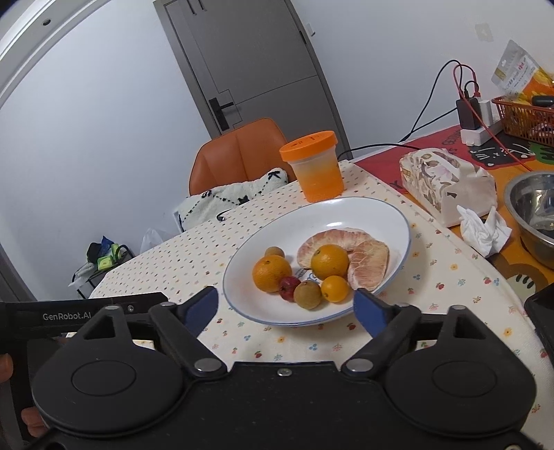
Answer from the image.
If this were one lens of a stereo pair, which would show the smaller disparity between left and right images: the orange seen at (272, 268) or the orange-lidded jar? the orange-lidded jar
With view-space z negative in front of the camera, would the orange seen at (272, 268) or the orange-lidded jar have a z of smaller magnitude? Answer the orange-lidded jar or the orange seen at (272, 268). the orange
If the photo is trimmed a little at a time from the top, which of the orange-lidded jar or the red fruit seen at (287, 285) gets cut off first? the orange-lidded jar
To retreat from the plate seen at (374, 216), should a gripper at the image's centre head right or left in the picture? left
